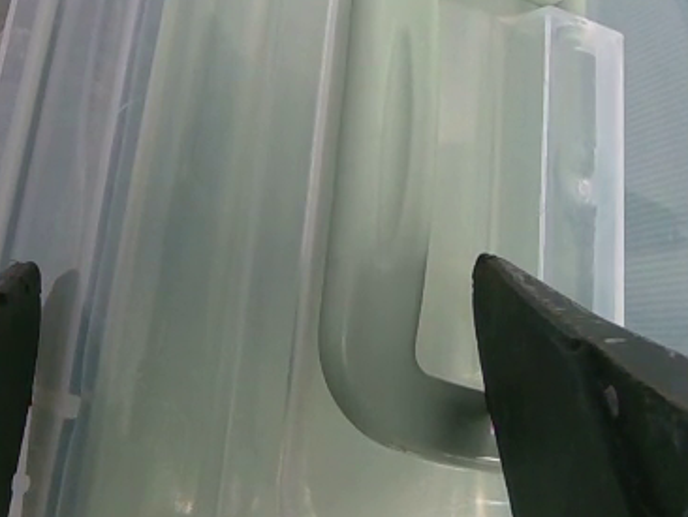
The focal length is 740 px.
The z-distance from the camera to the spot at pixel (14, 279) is 0.131 m.
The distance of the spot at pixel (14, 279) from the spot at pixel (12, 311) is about 0.007 m.
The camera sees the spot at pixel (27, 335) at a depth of 0.135 m.
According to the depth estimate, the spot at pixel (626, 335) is 0.111 m from the camera.
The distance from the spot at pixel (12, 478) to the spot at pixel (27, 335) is 0.025 m.
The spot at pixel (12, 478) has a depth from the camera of 0.129 m.
